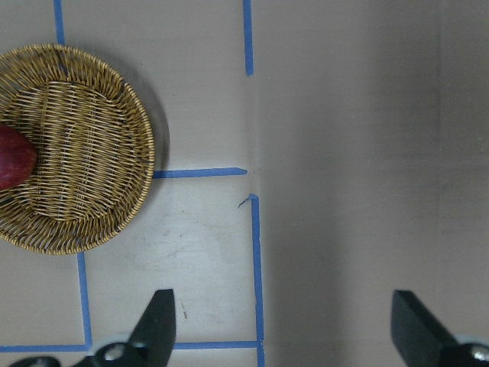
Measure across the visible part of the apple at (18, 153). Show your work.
Real span ≈ 6.3 cm
Endpoints: (18, 131), (18, 185)
Apparent span = 185 - 131 = 54 px
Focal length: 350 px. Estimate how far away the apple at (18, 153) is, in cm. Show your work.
Depth = focal length * real span / apparent span = 350 * 6.3 / 54 = 40.8 cm
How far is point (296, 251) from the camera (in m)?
0.463
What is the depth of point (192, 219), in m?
0.461
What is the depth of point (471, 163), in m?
0.451
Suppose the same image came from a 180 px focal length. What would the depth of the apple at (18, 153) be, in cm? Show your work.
Depth = focal length * real span / apparent span = 180 * 6.3 / 54 = 21.0 cm
